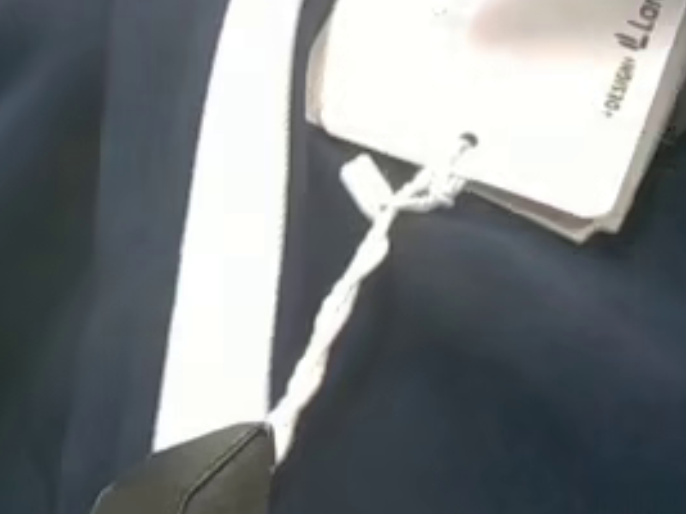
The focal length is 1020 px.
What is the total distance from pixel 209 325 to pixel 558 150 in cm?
6.9

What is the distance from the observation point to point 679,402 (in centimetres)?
14.3

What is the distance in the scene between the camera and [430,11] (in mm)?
195

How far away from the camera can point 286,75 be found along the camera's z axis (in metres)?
0.177

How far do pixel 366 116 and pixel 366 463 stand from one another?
0.067 metres

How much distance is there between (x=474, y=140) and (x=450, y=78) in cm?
1.4

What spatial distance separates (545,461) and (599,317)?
26 mm

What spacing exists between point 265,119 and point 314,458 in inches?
2.22

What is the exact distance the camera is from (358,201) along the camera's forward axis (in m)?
0.174

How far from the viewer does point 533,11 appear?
191 mm

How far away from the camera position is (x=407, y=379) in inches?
6.12

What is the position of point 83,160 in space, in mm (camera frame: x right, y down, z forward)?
(-43, -16, 178)

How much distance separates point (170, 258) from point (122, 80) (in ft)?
0.130

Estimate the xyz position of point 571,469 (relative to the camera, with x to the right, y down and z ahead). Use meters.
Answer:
(0.033, 0.030, 0.140)

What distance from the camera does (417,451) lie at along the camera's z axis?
149 millimetres

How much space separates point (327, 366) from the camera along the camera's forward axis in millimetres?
158

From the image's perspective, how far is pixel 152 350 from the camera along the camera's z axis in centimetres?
14.8

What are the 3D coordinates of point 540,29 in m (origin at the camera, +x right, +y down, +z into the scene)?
(0.037, -0.042, 0.190)
